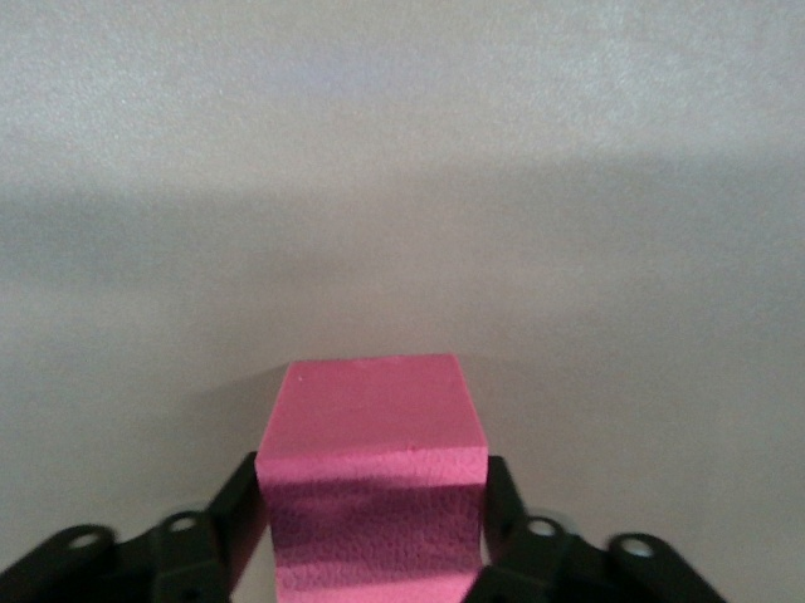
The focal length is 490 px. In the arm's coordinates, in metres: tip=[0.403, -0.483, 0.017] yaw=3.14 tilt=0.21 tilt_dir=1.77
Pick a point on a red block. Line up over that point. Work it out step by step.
Red block: pixel (374, 485)
Spot straight below the gripper: (375, 490)
Error right in the image: about 0.001 m
Error up in the image: about 0.024 m
Image right, in the arm's axes = (cos(yaw), sin(yaw)) = (cos(3.14), sin(3.14)) = (-1.000, 0.002)
Image up, in the arm's axes = (-sin(yaw), cos(yaw)) = (-0.002, -1.000)
Move = error right * image right + error up * image up = 0.001 * (-1.000, 0.002) + 0.024 * (-0.002, -1.000) = (-0.001, -0.024) m
New position = tip + move = (0.403, -0.483) + (-0.001, -0.024) = (0.402, -0.507) m
Distance to move = sqrt((-0.001)^2 + (-0.024)^2) = 0.024 m
Lined up already (within 0.02 m)? 0.024 >= 0.02, so no
